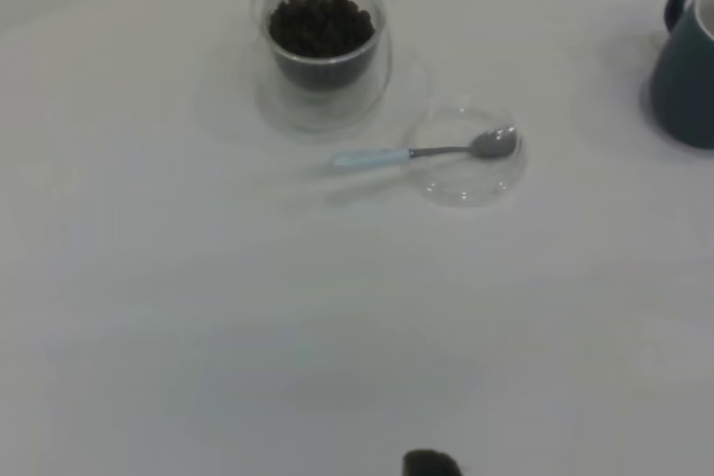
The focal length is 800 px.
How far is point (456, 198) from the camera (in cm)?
57.4
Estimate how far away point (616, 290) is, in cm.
53.4
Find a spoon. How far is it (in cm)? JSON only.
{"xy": [496, 143], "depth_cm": 58.7}
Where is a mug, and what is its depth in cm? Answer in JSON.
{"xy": [683, 76], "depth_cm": 54.9}
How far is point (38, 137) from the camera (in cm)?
62.4
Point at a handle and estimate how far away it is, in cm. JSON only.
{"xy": [362, 159], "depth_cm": 59.1}
